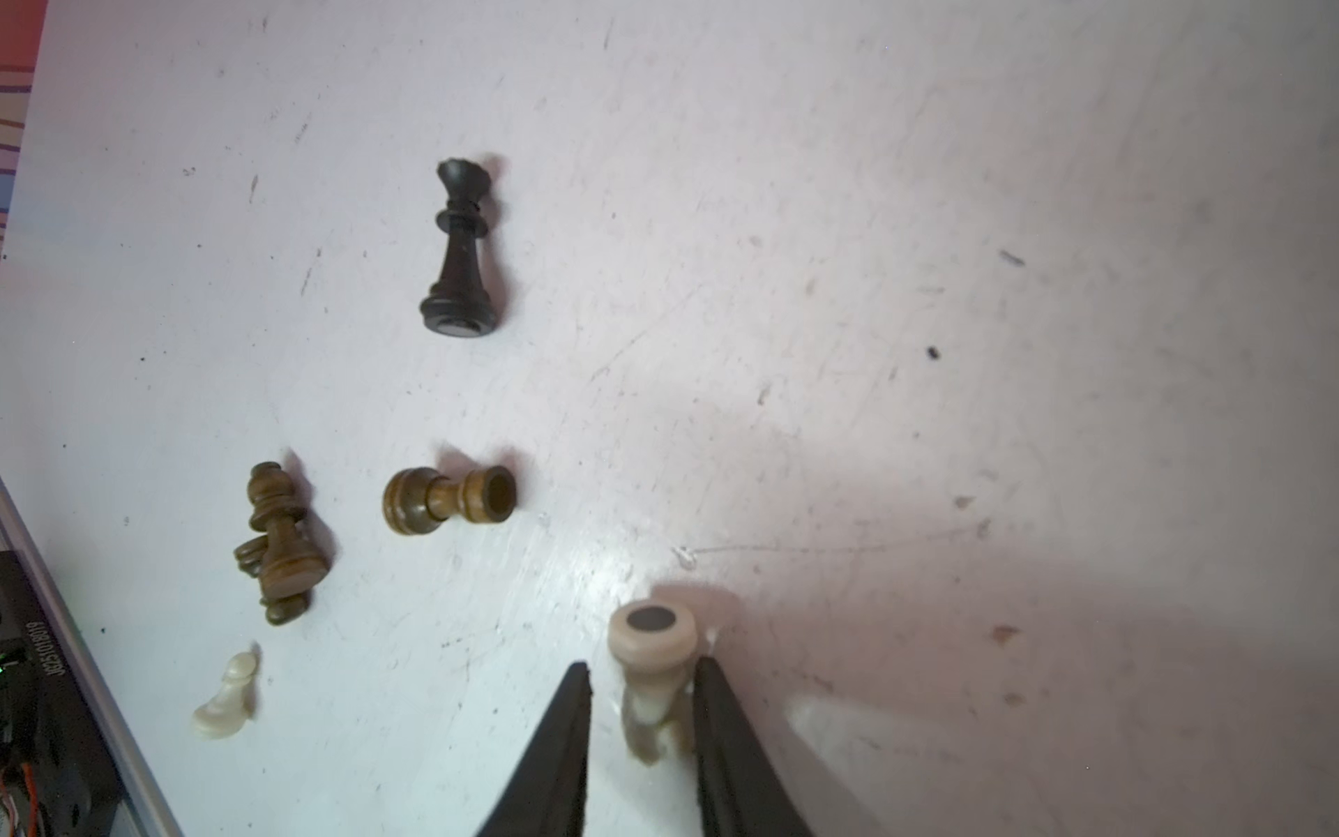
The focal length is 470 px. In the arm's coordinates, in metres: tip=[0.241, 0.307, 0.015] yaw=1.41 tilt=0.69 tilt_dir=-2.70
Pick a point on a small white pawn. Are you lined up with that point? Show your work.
Small white pawn: at (220, 716)
Spot straight below the gripper: (648, 684)
Gap right in the picture: about -0.166 m
Gap up in the picture: about -0.043 m
Picture right, in the arm's axes = (cos(yaw), sin(yaw)) = (cos(1.41), sin(1.41)) = (0.160, 0.987)
Picture up, in the arm's axes = (-sin(yaw), cos(yaw)) = (-0.987, 0.160)
Move = gap right * picture right + gap up * picture up = -0.166 * (0.160, 0.987) + (-0.043) * (-0.987, 0.160) = (0.016, -0.171) m
Goal = tip + move = (0.241, 0.307) + (0.016, -0.171) = (0.257, 0.136) m
Distance to move = sqrt(0.016^2 + (-0.171)^2) = 0.172 m
Lined up (within 0.02 m)? 0.172 >= 0.02, so no
